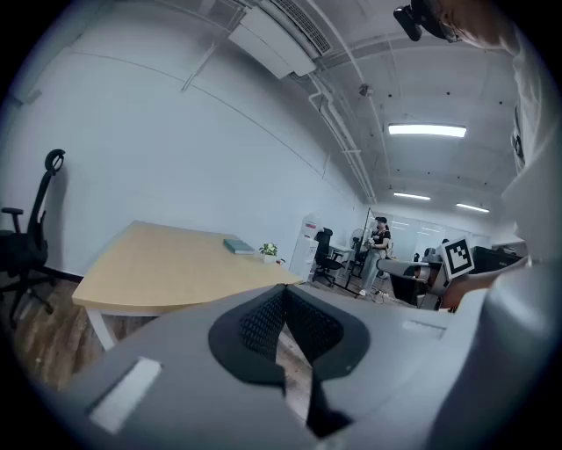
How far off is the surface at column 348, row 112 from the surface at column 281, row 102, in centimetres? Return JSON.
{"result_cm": 122.5}
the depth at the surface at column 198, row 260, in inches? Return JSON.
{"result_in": 24.5}
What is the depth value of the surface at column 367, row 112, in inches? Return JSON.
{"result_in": 73.8}
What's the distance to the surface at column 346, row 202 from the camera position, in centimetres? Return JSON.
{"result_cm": 371.1}
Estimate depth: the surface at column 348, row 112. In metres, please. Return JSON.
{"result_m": 1.790}
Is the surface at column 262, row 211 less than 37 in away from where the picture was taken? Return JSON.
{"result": false}
